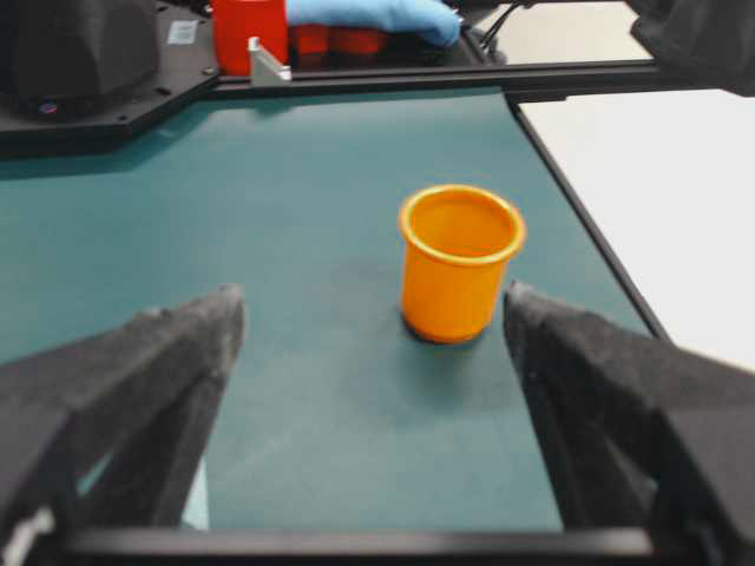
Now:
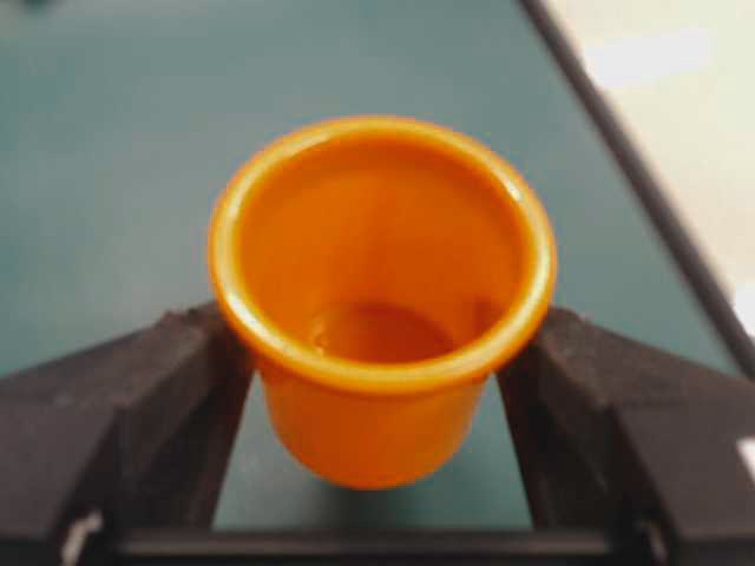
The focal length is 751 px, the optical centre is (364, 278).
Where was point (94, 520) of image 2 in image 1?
on the gripper
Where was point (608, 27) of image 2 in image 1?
[580, 167]
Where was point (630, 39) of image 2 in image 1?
[592, 174]
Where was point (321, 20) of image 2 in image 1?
[424, 145]
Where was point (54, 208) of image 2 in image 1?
[282, 210]
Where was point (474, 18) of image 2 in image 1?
[508, 154]
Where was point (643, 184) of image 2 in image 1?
[592, 238]
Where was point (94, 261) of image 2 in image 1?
[304, 235]
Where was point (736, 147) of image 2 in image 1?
[643, 229]
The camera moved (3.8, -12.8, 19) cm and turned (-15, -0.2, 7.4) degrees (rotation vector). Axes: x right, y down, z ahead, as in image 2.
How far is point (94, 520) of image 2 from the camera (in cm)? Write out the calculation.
Same point in image 1: it moves with the camera, so can't triangulate
Estimated depth ≈ 9.2 cm
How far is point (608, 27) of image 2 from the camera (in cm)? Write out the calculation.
Same point in image 1: (580, 167)
Lens distortion: small
Without the rotation = (580, 167) rotated by (15, 0.2, -7.4) degrees = (570, -77)
Disparity in y = -77 - 27 = -104 px
Pixels from centre = -77 - 278 = -355 px
Depth = (focal length · move down - pixels from centre · move ahead) / disparity = (751 · (-12.8) - (-355) · 19) / (-104) = (-9612.8 - (-6745)) / (-104) = -2867.8 / (-104) = 27.6 cm
